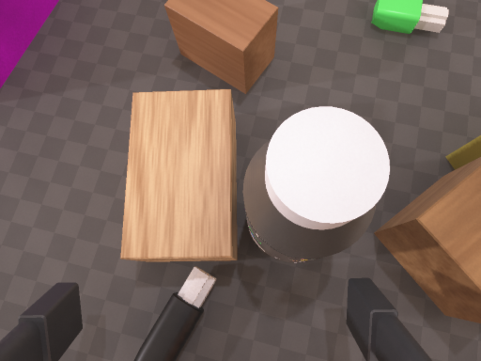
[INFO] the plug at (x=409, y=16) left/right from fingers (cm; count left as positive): -10.3
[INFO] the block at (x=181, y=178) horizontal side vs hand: left
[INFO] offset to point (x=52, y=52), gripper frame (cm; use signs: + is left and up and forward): (10.4, 10.9, 10.1)
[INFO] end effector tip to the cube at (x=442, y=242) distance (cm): 8.6
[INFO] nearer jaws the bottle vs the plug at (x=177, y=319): plug
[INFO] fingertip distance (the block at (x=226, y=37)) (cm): 11.7
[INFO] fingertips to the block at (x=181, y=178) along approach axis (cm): 2.4
